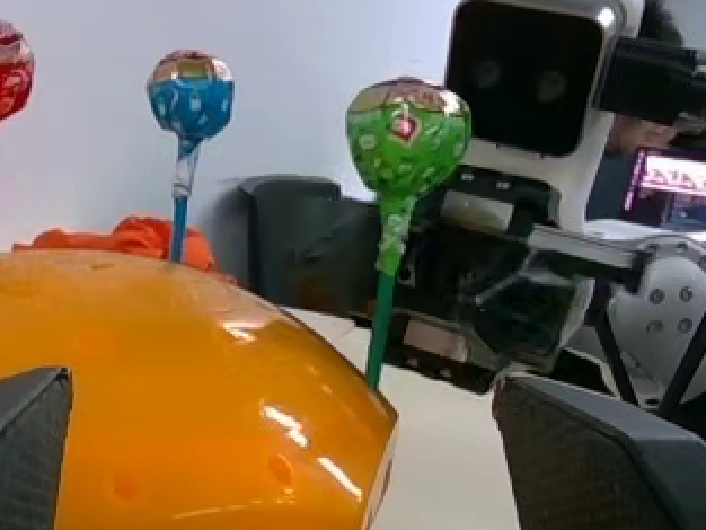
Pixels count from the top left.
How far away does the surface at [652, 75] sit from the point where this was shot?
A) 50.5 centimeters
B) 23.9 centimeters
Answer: B)
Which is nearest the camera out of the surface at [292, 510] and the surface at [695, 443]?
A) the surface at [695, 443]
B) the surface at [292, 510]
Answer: A)
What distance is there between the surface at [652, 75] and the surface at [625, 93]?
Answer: 0.7 centimeters.
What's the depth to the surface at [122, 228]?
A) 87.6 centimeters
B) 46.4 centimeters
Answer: A)
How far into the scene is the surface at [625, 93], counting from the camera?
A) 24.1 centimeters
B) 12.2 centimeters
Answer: A)
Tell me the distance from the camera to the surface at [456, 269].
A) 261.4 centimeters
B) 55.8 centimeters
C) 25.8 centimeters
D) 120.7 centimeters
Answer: C)
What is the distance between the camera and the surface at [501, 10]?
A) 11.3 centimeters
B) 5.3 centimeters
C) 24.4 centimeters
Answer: C)
